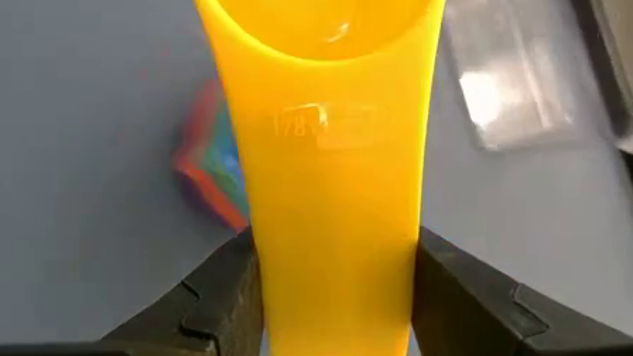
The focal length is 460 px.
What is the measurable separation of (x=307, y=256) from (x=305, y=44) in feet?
0.146

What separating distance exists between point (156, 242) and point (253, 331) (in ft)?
0.559

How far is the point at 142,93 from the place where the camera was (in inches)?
9.61

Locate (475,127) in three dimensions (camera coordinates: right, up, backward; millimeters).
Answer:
(118, 37, -349)

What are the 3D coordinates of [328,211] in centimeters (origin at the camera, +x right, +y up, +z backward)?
(0.2, -0.7, -9.2)

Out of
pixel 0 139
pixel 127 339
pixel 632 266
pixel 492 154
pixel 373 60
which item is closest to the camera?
pixel 127 339

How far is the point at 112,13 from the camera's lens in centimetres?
24.3

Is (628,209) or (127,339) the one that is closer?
(127,339)

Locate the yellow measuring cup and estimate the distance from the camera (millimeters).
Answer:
(305, 6), 95 millimeters

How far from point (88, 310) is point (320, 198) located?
18.0cm

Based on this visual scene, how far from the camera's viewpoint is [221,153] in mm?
190

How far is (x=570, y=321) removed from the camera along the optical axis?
0.216 feet

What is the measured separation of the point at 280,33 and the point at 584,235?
37.8 cm

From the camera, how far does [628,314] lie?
1.308 feet

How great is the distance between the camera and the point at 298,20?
0.315 feet

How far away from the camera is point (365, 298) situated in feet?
0.334

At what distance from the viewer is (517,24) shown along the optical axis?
38.5 cm

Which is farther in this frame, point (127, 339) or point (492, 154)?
point (492, 154)
